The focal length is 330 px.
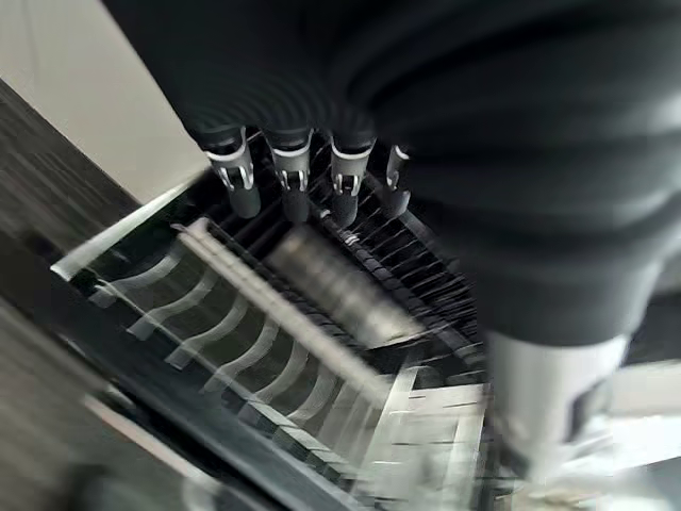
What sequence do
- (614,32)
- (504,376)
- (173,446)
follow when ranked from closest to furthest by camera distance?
(614,32), (504,376), (173,446)

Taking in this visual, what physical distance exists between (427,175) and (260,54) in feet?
0.14

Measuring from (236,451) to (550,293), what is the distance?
0.684 feet

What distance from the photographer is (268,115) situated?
8.9 centimetres

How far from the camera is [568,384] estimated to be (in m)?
0.09

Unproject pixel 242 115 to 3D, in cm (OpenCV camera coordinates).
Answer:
(-3.0, -4.5, 9.4)

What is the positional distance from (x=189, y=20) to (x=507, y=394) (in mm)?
122

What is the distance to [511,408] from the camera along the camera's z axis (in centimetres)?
10.1

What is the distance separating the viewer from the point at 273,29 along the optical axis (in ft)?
0.21

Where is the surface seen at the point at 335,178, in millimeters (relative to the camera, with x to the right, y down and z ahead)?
(-6, -47, 165)

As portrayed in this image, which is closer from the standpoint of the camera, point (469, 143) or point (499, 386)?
point (469, 143)

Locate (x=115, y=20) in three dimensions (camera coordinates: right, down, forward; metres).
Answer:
(-0.053, -0.057, 0.075)

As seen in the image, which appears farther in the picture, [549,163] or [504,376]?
[504,376]

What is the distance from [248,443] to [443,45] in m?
0.23

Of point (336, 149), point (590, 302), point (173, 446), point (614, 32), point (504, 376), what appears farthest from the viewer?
point (173, 446)

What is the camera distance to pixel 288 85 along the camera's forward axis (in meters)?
0.08

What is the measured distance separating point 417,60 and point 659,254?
2.33 inches

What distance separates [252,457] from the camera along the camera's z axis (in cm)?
21.4

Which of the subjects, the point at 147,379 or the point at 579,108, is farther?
the point at 147,379

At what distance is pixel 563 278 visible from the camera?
6.5 cm

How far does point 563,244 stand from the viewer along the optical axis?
0.204 feet

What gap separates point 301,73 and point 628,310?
0.287ft

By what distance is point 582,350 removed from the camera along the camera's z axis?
8.0 centimetres
